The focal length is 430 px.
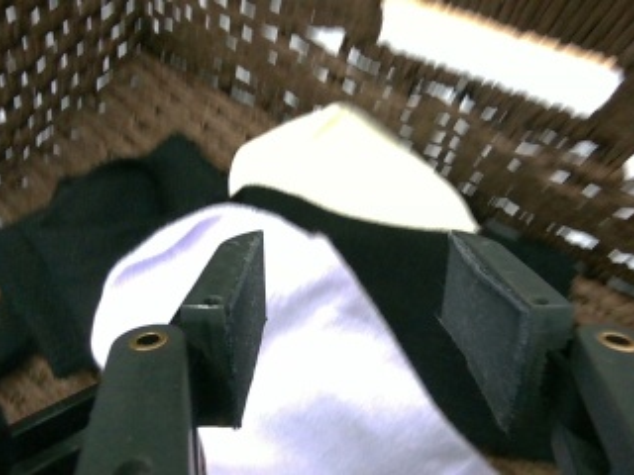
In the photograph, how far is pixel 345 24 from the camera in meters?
0.157

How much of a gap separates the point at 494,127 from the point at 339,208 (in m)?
0.063

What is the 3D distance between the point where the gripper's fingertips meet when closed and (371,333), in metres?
0.035

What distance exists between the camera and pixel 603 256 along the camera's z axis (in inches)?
6.72

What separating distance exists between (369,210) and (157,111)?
5.33 inches

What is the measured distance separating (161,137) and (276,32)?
84 mm

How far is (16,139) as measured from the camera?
0.213 metres

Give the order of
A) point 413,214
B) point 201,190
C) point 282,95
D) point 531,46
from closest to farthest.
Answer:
1. point 531,46
2. point 413,214
3. point 201,190
4. point 282,95

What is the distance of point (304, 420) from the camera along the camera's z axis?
13.8cm

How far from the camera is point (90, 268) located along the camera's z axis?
0.156 meters

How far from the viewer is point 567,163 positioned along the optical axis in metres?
0.142

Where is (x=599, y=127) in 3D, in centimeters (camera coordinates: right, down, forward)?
(8.6, -3.4, 13.0)

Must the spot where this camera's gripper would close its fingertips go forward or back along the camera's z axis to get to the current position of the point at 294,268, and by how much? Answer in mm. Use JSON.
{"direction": "forward", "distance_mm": 28}

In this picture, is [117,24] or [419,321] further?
[117,24]

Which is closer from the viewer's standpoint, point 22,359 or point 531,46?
point 531,46

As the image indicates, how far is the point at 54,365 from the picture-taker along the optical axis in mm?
157

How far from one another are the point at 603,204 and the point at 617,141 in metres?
0.026

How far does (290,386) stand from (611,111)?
0.129 m

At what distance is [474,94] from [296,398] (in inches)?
4.69

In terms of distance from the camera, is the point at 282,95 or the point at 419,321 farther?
the point at 282,95

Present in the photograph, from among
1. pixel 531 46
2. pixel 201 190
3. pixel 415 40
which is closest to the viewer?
pixel 531 46

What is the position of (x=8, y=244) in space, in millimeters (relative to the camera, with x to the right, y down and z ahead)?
(-122, 3, 170)

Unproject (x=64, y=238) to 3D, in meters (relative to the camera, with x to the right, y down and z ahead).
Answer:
(-0.092, 0.000, 0.156)

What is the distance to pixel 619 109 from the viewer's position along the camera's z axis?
0.403ft

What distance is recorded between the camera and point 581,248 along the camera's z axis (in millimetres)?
175

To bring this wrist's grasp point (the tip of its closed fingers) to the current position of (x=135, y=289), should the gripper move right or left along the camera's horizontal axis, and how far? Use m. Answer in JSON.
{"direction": "left", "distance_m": 0.073}

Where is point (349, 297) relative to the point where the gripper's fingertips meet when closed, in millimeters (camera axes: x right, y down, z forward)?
(1, 13, 25)
